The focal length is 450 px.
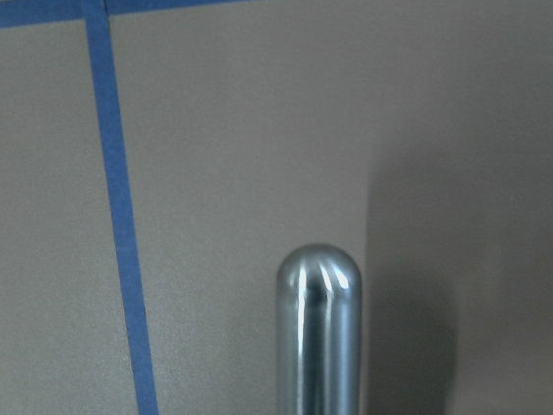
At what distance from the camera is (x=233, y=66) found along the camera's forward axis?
0.16 m

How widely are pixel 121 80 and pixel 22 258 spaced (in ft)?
0.30

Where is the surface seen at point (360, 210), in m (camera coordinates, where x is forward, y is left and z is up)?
(0.159, -0.029, -0.001)

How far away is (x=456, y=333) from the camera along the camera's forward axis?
6.25 inches

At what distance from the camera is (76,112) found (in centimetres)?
17.8

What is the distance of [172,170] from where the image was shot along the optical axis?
17.3 cm

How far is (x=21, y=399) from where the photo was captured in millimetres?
217

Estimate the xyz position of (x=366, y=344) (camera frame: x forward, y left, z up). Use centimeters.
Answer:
(16.8, -3.4, -5.1)

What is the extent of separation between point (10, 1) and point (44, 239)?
94 mm

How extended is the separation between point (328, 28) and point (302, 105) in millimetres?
26

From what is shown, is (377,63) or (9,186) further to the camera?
(9,186)

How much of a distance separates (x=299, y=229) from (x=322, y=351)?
45 mm

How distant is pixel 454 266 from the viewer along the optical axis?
0.15 m

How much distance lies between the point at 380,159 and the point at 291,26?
0.174 feet

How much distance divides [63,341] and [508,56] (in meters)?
0.21

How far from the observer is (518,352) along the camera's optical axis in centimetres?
15.5

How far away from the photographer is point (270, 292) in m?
0.17

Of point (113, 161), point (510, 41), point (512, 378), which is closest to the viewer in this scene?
point (510, 41)

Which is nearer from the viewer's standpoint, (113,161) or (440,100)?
(440,100)

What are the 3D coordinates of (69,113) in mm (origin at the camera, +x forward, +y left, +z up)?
(178, 80, 36)

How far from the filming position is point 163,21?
0.531 ft

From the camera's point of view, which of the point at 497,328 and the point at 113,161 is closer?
the point at 497,328

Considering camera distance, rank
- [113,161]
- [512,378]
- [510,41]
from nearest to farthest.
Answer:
[510,41]
[512,378]
[113,161]
